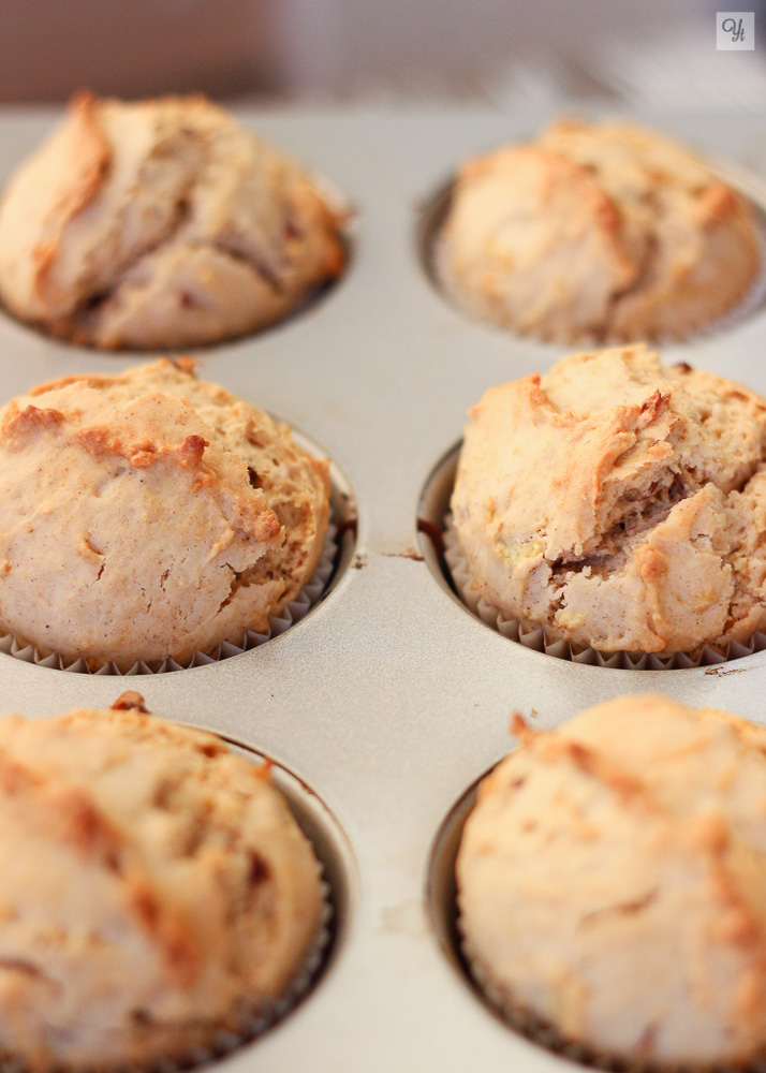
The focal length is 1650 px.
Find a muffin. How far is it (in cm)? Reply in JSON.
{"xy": [597, 236], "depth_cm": 34.0}
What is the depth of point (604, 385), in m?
0.30
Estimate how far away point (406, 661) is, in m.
0.29
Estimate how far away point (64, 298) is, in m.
0.34
